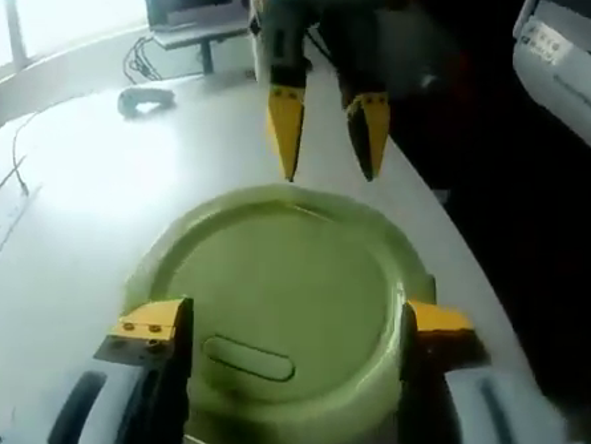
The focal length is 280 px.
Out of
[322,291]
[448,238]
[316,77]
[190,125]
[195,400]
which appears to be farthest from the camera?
[316,77]

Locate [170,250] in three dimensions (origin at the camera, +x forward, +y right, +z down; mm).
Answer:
(157, -74, 19)

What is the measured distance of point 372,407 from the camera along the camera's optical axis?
0.097 metres

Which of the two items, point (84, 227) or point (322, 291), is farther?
point (84, 227)

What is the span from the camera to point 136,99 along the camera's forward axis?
47.6 cm

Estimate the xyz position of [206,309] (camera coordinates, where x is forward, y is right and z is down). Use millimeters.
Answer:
(138, -46, 47)

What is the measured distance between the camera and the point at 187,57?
85.6 centimetres

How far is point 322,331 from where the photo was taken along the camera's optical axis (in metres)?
0.131

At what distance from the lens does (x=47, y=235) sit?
246 mm

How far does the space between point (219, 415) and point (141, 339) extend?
0.163 feet

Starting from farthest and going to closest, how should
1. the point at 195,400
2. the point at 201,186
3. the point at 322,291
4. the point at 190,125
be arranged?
1. the point at 190,125
2. the point at 201,186
3. the point at 322,291
4. the point at 195,400

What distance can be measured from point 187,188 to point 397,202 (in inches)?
9.54

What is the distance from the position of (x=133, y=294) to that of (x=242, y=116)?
387 mm

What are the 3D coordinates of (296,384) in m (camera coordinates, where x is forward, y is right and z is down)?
(0.111, 0.001, 0.073)

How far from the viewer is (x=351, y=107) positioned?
7.05 inches

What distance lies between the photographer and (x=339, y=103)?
1.625ft

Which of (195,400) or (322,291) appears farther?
(322,291)

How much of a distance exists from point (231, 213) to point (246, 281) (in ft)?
0.166

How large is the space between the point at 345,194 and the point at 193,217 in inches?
7.11

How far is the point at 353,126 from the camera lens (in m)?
0.179

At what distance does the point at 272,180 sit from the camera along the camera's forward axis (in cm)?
32.7

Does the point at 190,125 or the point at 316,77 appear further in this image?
the point at 316,77

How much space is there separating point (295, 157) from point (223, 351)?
0.114m
